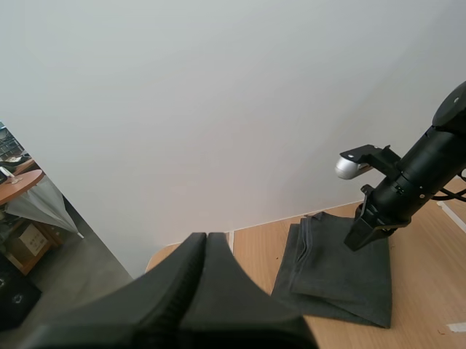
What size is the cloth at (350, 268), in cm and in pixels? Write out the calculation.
True size ~ 19.1 cm
Edge pixels: (283, 257), (390, 276)
Size in the image = sqrt((390 - 283)**2 + (276 - 257)**2) = 109 px
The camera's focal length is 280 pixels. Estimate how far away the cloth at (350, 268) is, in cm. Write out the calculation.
Depth = focal length * true size / size in the image = 280 * 19.1 / 109 = 49.1 cm
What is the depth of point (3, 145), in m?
2.403
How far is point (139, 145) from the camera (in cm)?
58.1
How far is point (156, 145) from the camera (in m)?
0.581
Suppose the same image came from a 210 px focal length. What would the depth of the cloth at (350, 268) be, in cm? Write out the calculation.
Depth = focal length * true size / size in the image = 210 * 19.1 / 109 = 36.8 cm
